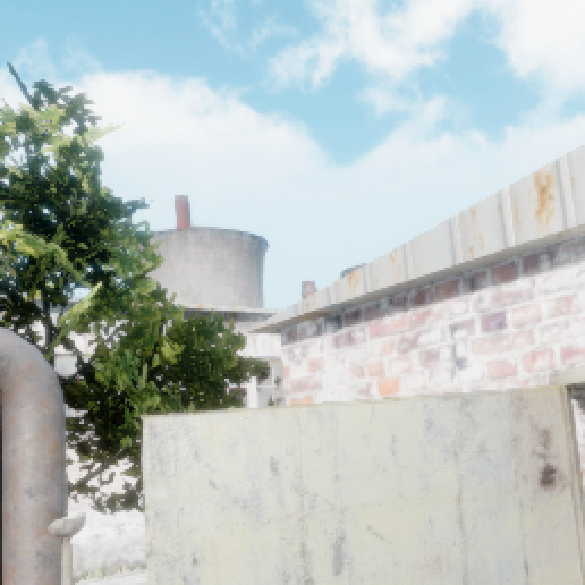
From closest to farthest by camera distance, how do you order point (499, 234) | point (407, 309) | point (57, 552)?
point (499, 234) < point (407, 309) < point (57, 552)

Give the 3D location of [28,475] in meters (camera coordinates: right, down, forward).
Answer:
(-2.58, 1.88, 8.05)

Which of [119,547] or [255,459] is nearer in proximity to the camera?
[255,459]

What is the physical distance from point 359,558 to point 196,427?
123 centimetres

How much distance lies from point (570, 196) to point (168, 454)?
3.03 metres

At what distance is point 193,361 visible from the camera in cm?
1118

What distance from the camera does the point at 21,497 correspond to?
8.01m

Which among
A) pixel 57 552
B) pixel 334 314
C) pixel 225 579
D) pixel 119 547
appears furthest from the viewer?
pixel 119 547

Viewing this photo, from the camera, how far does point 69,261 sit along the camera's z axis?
9.77 m

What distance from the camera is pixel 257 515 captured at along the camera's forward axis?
419 centimetres

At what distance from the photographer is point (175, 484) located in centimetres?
413

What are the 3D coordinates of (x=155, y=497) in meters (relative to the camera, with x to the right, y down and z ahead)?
(-0.69, 1.11, 4.09)

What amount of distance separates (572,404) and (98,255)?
7.74 metres

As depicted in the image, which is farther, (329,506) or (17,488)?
(17,488)

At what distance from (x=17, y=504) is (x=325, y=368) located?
3428mm

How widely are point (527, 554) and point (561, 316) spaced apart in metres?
1.67

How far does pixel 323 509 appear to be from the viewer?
4.28 meters

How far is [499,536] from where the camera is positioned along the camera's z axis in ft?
14.8

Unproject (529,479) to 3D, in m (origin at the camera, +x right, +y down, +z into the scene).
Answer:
(1.60, 1.27, 4.64)

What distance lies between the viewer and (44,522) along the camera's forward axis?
315 inches

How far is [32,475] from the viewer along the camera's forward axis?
806 cm

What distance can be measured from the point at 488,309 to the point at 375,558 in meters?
2.21

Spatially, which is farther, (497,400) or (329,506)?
(497,400)
